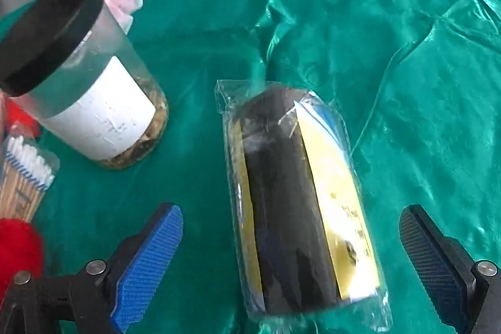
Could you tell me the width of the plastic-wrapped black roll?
I'd put it at 6.0 cm.

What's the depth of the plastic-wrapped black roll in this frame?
The camera is 11.9 cm from the plastic-wrapped black roll.

